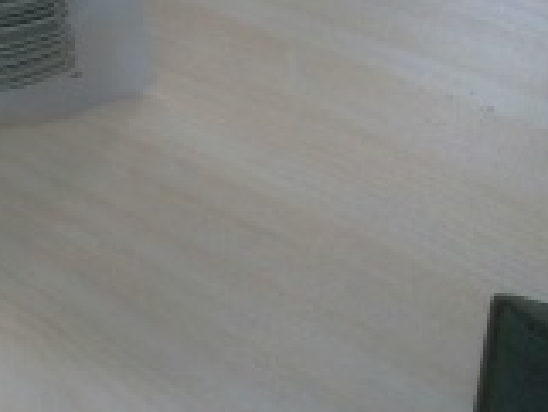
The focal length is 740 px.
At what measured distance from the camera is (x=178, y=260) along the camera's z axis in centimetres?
16.6

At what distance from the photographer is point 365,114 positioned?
199mm

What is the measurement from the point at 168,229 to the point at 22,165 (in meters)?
0.044

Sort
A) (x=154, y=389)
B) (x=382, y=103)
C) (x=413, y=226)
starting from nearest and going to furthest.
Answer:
(x=154, y=389) < (x=413, y=226) < (x=382, y=103)

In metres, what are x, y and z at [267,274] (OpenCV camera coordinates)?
(-0.002, 0.015, 0.164)

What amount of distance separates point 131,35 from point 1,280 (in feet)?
0.227

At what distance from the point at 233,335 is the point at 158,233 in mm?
33

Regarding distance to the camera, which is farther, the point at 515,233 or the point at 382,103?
the point at 382,103

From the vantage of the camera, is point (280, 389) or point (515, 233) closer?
point (280, 389)

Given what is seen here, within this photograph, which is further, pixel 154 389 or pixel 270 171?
pixel 270 171

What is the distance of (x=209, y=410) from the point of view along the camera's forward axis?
0.142m

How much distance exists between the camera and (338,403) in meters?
0.145

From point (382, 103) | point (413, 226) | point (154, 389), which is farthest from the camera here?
point (382, 103)

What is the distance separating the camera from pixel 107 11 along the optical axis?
17.6 centimetres

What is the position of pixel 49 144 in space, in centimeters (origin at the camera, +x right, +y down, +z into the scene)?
(-5.8, -1.6, 18.9)

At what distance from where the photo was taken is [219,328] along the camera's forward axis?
0.155m

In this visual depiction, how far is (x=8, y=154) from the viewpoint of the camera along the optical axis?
0.611 feet

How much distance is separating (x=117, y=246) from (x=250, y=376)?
45 millimetres

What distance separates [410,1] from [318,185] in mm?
76

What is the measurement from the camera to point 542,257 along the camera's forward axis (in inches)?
6.72

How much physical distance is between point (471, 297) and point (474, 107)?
2.33 inches

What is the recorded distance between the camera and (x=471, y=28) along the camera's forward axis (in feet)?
0.726

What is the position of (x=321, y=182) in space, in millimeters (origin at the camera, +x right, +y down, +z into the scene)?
(11, -5, 183)
